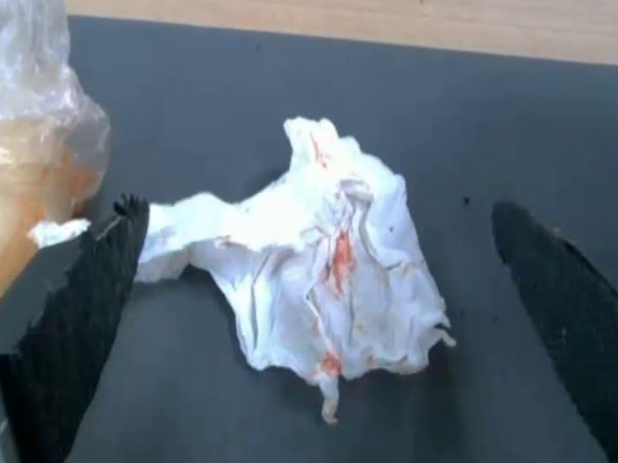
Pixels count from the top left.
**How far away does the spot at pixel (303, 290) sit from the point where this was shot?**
around 11.8 cm

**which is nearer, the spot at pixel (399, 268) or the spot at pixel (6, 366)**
the spot at pixel (6, 366)

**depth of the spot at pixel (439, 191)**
around 16.8 cm

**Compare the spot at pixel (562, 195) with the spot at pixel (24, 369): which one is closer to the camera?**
the spot at pixel (24, 369)

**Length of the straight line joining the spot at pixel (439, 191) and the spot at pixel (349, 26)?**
around 9.6 cm

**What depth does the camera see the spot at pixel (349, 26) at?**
around 22.7 cm

